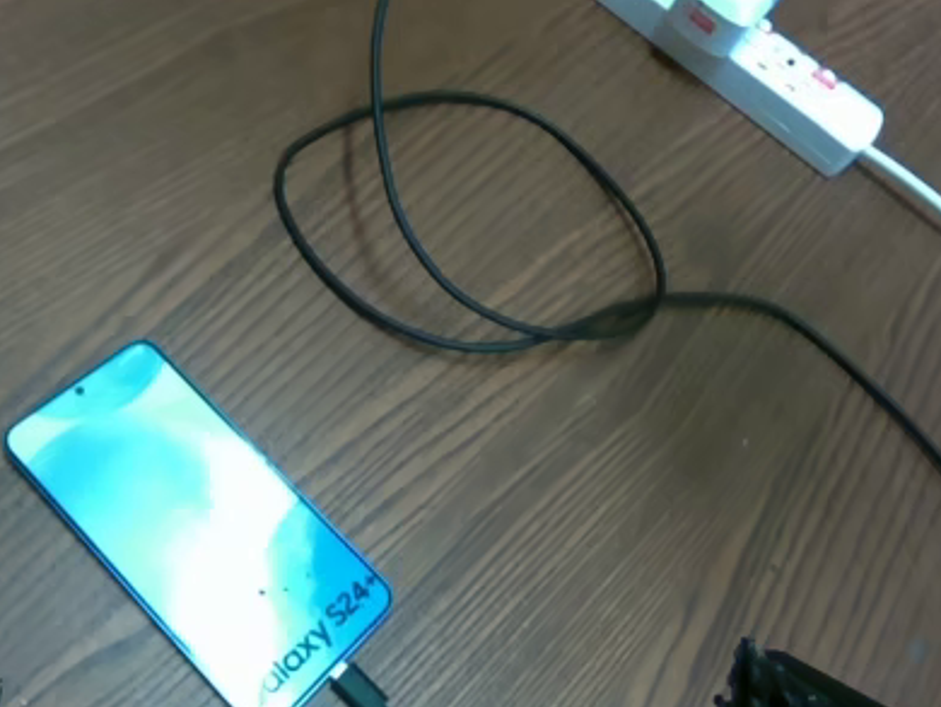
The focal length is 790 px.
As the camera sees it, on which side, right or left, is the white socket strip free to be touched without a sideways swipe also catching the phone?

Right.

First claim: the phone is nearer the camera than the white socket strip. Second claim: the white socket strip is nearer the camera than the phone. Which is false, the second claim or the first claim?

The second claim.

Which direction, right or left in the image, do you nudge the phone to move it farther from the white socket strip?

Left.

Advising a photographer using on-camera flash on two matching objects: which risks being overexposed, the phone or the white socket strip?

The phone.

